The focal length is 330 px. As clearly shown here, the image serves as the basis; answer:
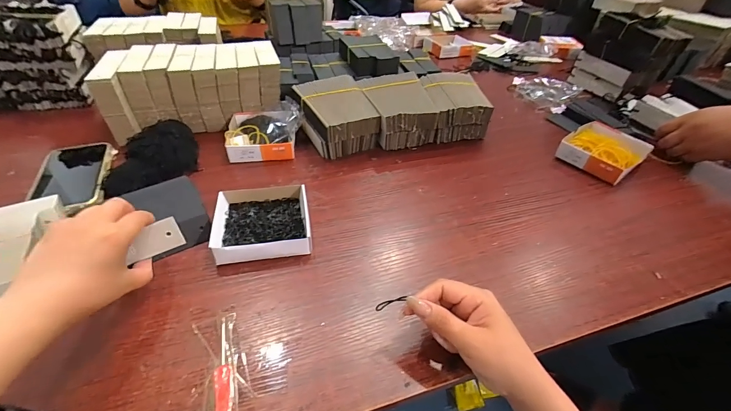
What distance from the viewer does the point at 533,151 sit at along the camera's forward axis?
0.566 meters

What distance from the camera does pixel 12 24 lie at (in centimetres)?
50.8

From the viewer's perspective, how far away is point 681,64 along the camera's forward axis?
2.582 ft

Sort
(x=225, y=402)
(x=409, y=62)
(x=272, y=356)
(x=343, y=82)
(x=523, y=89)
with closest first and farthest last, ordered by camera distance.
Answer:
1. (x=225, y=402)
2. (x=272, y=356)
3. (x=343, y=82)
4. (x=409, y=62)
5. (x=523, y=89)

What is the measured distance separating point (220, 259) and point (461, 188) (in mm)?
332

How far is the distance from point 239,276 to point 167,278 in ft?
0.245

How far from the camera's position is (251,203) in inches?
16.73

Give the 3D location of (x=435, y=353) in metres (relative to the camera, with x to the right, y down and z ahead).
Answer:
(0.063, 0.132, 0.296)

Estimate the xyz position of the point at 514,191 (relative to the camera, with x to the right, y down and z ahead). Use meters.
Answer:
(0.215, -0.020, 0.475)

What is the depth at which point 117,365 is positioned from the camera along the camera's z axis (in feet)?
0.917

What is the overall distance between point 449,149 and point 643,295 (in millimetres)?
325

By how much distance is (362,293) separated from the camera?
0.342 meters

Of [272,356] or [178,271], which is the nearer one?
[272,356]

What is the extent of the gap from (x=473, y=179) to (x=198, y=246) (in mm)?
382

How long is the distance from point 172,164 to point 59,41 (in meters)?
0.324

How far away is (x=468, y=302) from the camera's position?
0.879 ft

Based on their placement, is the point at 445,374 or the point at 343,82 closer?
the point at 445,374

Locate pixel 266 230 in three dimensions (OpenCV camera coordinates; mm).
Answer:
(-117, 30, 390)

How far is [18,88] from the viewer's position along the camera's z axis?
571 mm

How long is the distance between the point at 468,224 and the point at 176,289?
0.348m

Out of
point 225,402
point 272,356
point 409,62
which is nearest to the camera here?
point 225,402

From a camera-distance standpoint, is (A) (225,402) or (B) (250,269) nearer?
(A) (225,402)

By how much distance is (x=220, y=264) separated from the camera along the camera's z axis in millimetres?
356
